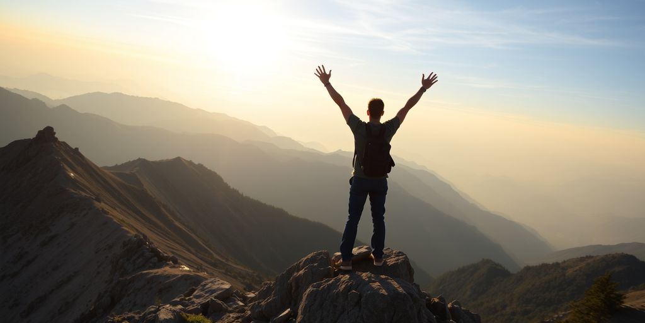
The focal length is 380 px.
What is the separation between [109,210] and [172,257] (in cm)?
1630

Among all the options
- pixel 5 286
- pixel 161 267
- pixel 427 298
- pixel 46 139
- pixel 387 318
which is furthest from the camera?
pixel 46 139

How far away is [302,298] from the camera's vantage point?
10320mm

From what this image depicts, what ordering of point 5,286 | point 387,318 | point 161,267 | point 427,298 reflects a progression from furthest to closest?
point 5,286 > point 161,267 > point 427,298 > point 387,318

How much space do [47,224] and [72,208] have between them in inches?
104

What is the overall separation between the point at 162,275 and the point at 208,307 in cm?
1270

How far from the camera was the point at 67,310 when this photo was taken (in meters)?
27.8

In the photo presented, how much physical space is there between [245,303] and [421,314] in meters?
8.04

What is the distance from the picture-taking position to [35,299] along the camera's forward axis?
31219mm

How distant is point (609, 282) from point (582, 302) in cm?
191

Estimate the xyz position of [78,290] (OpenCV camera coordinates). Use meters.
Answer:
(-19.14, 10.10, 29.53)

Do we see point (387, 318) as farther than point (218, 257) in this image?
No

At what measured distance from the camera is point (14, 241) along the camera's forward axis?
1543 inches

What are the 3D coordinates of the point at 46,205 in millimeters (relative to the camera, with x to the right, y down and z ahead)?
(-30604, 4851, 41719)

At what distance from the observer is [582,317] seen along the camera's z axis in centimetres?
2088

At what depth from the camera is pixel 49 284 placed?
31844 millimetres

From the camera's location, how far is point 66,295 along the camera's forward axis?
29.5 meters

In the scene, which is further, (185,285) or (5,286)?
(5,286)

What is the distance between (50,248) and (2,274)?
15.0 feet

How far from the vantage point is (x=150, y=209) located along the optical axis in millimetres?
61688

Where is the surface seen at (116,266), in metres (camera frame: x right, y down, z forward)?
(-15.73, 8.02, 28.80)

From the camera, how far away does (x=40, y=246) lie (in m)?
37.2

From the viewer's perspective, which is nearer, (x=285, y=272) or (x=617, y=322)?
(x=285, y=272)
